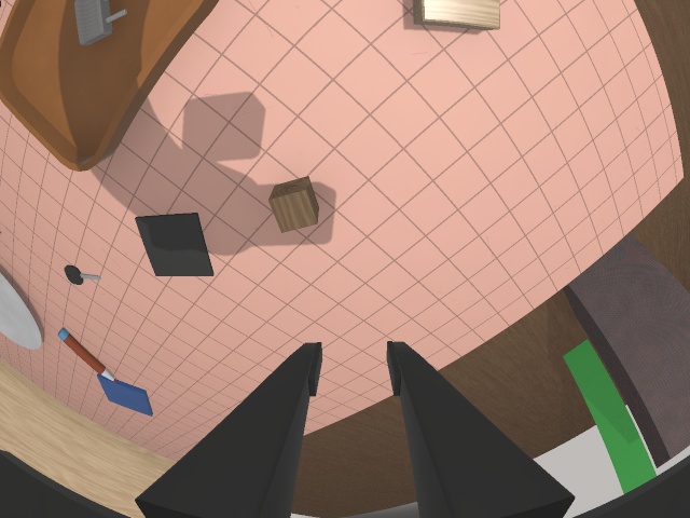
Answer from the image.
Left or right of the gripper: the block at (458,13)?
right
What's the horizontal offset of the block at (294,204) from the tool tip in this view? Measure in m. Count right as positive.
-0.042
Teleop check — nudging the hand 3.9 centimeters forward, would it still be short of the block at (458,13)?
Yes.
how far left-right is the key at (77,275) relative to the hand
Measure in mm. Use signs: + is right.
-325
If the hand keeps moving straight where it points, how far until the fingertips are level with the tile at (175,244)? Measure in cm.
15.5
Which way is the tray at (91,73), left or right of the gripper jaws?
left
